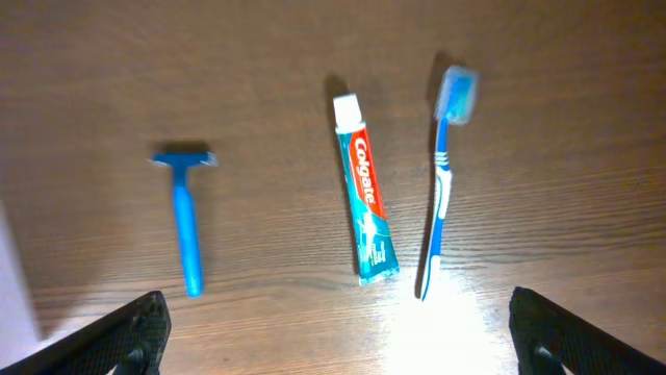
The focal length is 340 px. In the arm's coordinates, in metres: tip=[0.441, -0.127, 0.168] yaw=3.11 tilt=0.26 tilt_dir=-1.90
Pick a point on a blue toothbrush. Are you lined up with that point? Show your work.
Blue toothbrush: at (456, 99)
Where the gripper would land: (314, 190)
Gap right in the picture ≈ 0.101 m
Gap up in the picture ≈ 0.069 m
Picture right, in the arm's axes = (cos(yaw), sin(yaw)) = (cos(3.11), sin(3.11)) = (-1.000, 0.032)
Picture up, in the arm's axes = (-sin(yaw), cos(yaw)) = (-0.032, -1.000)
Move = gap right × picture right + gap up × picture up = 0.101 × (-1.000, 0.032) + 0.069 × (-0.032, -1.000) = (-0.103, -0.066) m
Target = tip + move = (0.441, -0.127) + (-0.103, -0.066) = (0.338, -0.193) m
Distance to move = √((-0.103)² + (-0.066)²) = 0.122 m
Lined up (within 0.02 m)? 0.122 ≥ 0.02, so no
